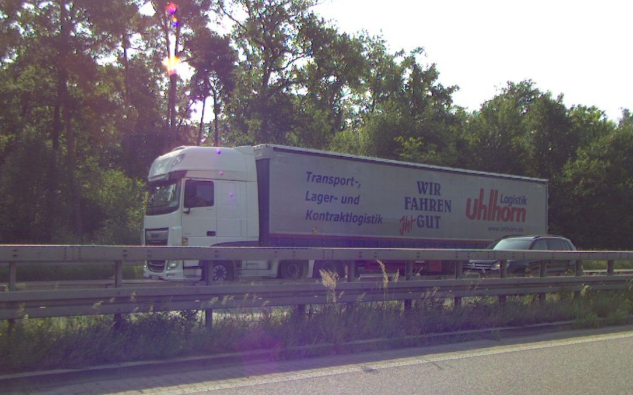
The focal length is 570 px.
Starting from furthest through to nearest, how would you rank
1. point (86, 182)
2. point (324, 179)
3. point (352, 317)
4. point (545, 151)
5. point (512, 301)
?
point (545, 151)
point (86, 182)
point (324, 179)
point (512, 301)
point (352, 317)

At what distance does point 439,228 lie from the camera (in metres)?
20.9

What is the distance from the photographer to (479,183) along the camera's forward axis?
73.0 ft

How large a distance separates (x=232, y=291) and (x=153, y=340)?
1.46m

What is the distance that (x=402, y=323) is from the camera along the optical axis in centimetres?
894

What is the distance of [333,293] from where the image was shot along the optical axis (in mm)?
8821

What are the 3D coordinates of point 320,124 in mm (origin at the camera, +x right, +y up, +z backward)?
(168, 4920, -41708)

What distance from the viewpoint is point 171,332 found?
6733 mm

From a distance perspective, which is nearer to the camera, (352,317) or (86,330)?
(86,330)

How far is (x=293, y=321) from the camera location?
800cm

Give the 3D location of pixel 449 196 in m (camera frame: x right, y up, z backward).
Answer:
(4.66, -0.01, -21.26)

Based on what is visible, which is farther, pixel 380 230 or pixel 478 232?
pixel 478 232

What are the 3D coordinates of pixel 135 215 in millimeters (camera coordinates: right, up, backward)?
(-11231, -1064, -34622)

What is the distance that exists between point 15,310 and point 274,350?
3131 mm

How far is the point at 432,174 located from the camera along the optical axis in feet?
68.0

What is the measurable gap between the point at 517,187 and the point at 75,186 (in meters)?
24.5

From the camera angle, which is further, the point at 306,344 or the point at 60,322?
the point at 306,344

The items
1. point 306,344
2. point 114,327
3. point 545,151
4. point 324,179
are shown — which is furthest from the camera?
point 545,151

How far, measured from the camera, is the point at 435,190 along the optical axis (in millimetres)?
20820

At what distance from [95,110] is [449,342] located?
2869 cm

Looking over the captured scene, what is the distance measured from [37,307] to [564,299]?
996 centimetres

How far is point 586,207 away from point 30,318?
207 ft

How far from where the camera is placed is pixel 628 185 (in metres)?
59.9
